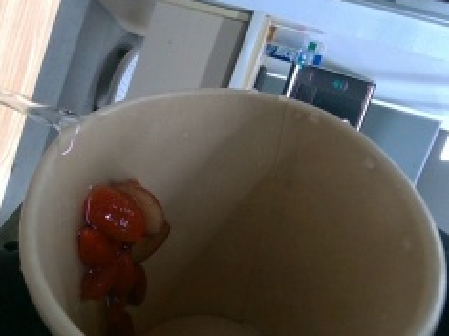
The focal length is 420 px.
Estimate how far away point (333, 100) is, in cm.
177.7
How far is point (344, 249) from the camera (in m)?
0.09
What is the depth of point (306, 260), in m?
0.11
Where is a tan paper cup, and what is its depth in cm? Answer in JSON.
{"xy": [287, 315], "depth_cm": 12.6}
